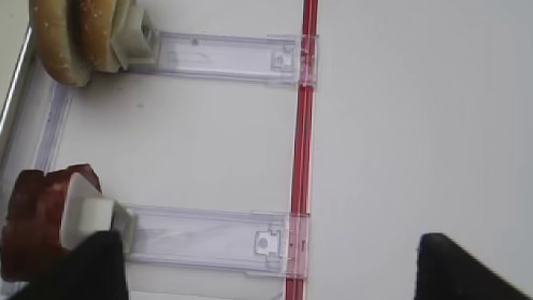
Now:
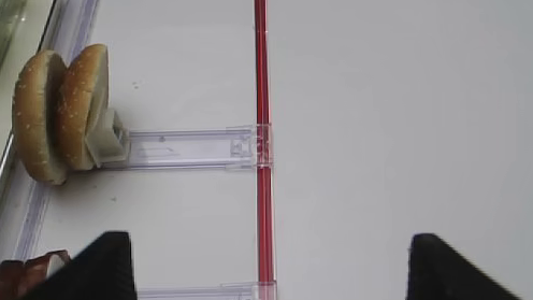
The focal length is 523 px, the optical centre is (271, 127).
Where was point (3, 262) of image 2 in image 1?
[22, 172]
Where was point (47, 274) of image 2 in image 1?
[68, 195]
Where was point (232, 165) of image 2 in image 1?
[272, 80]
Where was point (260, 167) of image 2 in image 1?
[302, 85]
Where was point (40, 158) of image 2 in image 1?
[60, 61]
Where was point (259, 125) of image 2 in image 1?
[305, 36]
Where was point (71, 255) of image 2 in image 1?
[95, 163]
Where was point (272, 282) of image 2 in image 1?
[305, 214]
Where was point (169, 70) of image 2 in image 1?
out of view
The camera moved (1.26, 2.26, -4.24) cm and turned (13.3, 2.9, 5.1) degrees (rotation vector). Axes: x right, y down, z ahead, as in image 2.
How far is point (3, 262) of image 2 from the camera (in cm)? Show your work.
Same point in image 1: (22, 172)
Lens distortion: small
Without the rotation = (22, 172) rotated by (-13.3, -2.9, -5.1) degrees = (-15, 328)
Disparity in y = 328 - 262 = 66 px
Pixels from centre = 328 - 127 = 201 px
Depth = (focal length * move down - pixels from centre * move ahead) / disparity = (523 * 2.26 - 201 * (-4.24)) / 66 = (1181.98 - (-852.24)) / 66 = 2034.22 / 66 = 30.8 cm
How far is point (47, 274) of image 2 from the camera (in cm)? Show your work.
Same point in image 1: (68, 195)
Lens distortion: small
Without the rotation = (68, 195) rotated by (-13.3, -2.9, -5.1) degrees = (36, 349)
Disparity in y = 349 - 274 = 75 px
Pixels from centre = 349 - 127 = 222 px
Depth = (focal length * move down - pixels from centre * move ahead) / disparity = (523 * 2.26 - 222 * (-4.24)) / 75 = (1181.98 - (-941.28)) / 75 = 2123.26 / 75 = 28.3 cm
